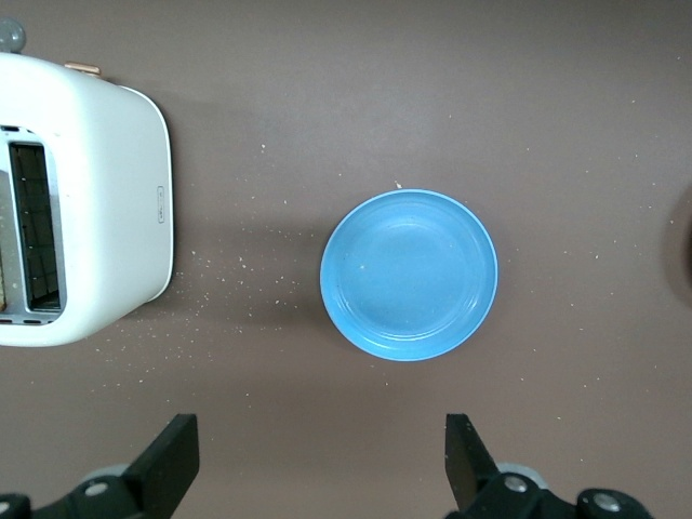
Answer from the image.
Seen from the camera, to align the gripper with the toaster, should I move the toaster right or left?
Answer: Right.
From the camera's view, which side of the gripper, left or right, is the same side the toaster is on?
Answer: Left.
